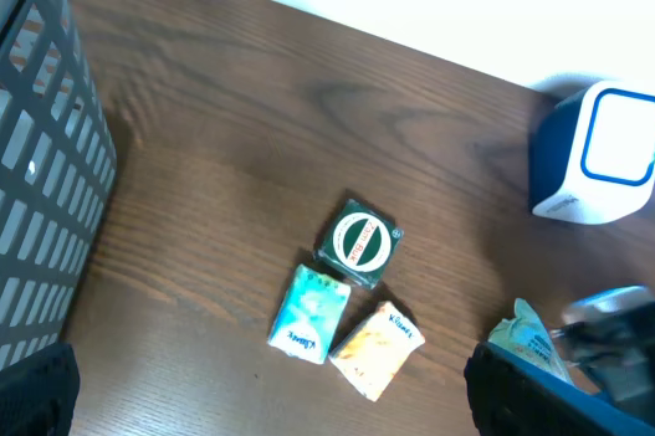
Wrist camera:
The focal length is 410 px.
Sideways, where's the mint packet @ (317, 296) compared to the fingertips? right by 4.3 centimeters
How much more forward travel do the fingers need to be level with the mint packet @ (317, 296)? about 22.3 centimeters
